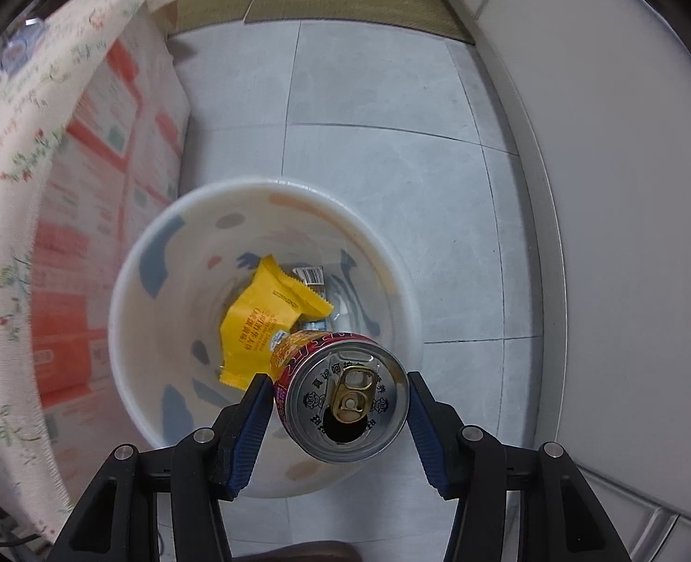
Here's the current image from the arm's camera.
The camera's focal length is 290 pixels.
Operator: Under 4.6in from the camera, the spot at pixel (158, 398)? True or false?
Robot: False
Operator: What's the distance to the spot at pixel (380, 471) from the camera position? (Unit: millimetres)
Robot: Looks like 301mm.
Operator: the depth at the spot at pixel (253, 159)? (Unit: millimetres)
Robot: Depth: 338mm.
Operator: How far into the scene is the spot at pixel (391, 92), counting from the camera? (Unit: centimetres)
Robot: Estimated at 37.5cm.
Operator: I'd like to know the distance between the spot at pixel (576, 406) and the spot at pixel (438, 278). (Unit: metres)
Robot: Roughly 0.232m in a straight line.
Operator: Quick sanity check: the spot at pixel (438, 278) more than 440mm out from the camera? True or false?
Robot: False
